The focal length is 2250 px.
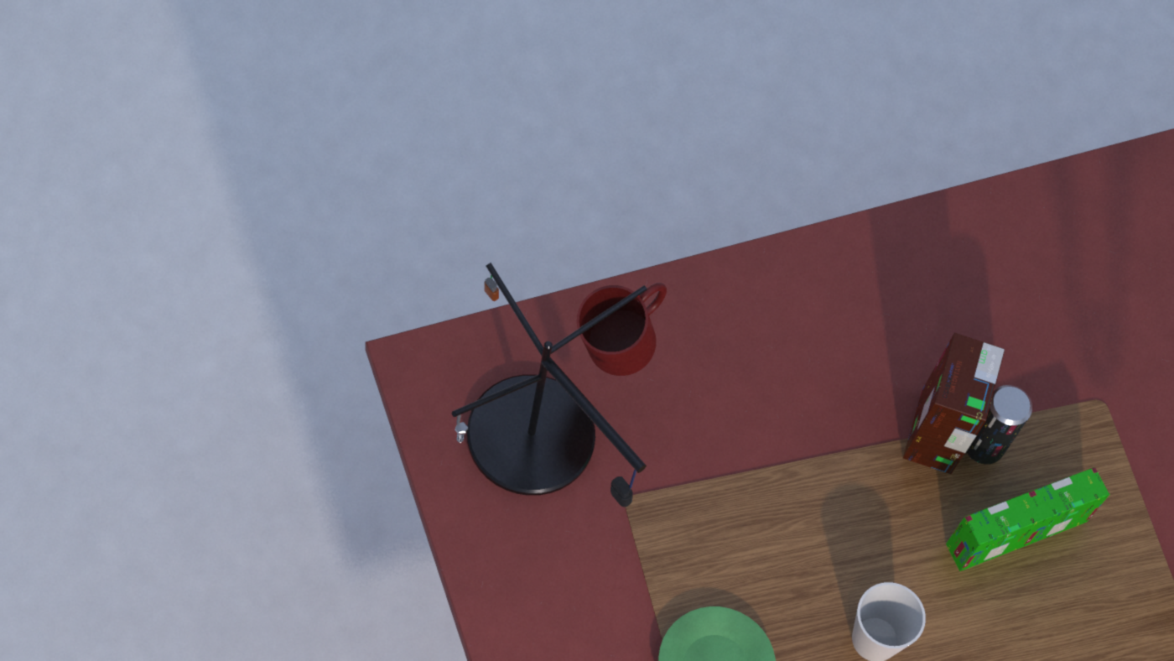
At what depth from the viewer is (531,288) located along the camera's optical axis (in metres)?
3.88

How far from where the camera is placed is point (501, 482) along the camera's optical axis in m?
2.74

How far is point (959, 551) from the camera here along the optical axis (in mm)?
2741

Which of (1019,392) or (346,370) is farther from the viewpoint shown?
(346,370)

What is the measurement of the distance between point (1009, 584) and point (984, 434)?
0.19m

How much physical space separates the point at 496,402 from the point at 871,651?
21.65 inches

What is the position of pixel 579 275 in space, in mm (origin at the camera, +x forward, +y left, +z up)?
(3905, 12, 95)

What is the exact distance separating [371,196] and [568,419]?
1.25 metres

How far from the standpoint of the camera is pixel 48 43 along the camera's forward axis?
400.3 cm

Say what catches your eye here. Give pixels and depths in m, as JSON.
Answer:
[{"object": "mug", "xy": [620, 329], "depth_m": 2.724}]

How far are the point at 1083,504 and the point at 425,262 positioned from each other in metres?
1.50

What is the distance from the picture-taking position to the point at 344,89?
4.02 metres

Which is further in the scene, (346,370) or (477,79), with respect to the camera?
(477,79)

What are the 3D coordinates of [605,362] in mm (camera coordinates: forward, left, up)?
(2657, -22, -38)

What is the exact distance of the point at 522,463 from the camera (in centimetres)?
275.6

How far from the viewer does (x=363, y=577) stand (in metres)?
3.63

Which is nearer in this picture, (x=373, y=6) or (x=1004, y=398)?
(x=1004, y=398)

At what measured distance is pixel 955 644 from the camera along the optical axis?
272.2 cm
